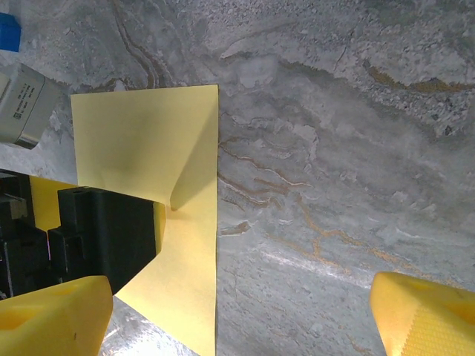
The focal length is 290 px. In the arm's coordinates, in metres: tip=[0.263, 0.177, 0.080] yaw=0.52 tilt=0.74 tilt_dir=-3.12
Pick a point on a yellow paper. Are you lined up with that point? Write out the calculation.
Yellow paper: at (145, 144)
Where the gripper would land if lowered straight down: (323, 235)
Offset right in the image ~ -0.140 m
Offset up in the image ~ 0.049 m
Image right, in the arm's axes = (cos(yaw), sin(yaw)) = (cos(0.52), sin(0.52)) = (0.868, 0.497)
Image up, in the arm's axes = (-sin(yaw), cos(yaw)) = (-0.497, 0.868)
Move = offset right * image right + offset up * image up = -0.140 * (0.868, 0.497) + 0.049 * (-0.497, 0.868) = (-0.146, -0.027) m
Goal = tip + move = (0.263, 0.177) + (-0.146, -0.027) = (0.117, 0.150) m
Distance to move = sqrt((-0.146)**2 + (-0.027)**2) = 0.148 m
Lined up (within 0.02 m)? 0.148 >= 0.02, so no
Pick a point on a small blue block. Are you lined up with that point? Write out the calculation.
Small blue block: at (12, 41)
Where the gripper would land if lowered straight down: (323, 235)
Offset right in the image ~ -0.378 m
Offset up in the image ~ 0.177 m
Image right, in the arm's axes = (cos(yaw), sin(yaw)) = (cos(0.52), sin(0.52)) = (0.868, 0.497)
Image up, in the arm's axes = (-sin(yaw), cos(yaw)) = (-0.497, 0.868)
Move = offset right * image right + offset up * image up = -0.378 * (0.868, 0.497) + 0.177 * (-0.497, 0.868) = (-0.416, -0.034) m
Goal = tip + move = (0.263, 0.177) + (-0.416, -0.034) = (-0.153, 0.143) m
Distance to move = sqrt((-0.416)**2 + (-0.034)**2) = 0.417 m
Lined up (within 0.02 m)? 0.417 >= 0.02, so no
